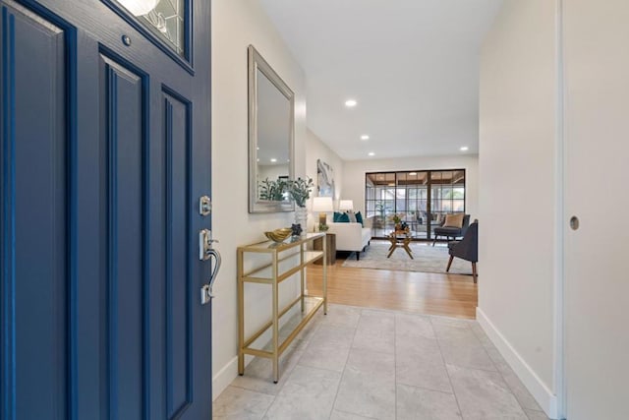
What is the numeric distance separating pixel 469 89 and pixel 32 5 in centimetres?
398

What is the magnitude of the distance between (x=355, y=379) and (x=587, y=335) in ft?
3.69

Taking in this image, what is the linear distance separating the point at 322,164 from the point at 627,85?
5216 mm

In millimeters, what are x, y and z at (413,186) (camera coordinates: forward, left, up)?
(8031, -2953, 705)

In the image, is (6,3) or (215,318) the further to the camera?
(215,318)

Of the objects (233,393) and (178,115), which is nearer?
(178,115)

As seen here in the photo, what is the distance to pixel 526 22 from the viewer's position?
5.27ft

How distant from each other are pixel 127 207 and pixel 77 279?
0.65 feet

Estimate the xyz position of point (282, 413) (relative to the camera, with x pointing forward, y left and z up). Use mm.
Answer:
(1330, 158, -1007)

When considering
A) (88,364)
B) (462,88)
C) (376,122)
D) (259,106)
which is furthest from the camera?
(376,122)

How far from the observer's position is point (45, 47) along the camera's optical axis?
1.68ft

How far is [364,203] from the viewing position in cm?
829

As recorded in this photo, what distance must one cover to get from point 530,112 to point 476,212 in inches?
258

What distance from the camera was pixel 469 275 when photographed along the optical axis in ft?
13.0

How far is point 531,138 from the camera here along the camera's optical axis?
1.53 meters

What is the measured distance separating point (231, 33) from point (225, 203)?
103cm

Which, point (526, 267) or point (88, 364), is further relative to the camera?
point (526, 267)

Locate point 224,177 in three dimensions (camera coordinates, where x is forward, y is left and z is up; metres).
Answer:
(1.56, 0.52, 0.19)

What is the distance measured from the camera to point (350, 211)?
7066 millimetres

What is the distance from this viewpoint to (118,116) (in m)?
0.66

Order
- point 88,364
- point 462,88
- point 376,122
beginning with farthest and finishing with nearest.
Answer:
point 376,122 > point 462,88 > point 88,364

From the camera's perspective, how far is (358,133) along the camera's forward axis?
5.41 metres

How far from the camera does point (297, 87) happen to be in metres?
2.72
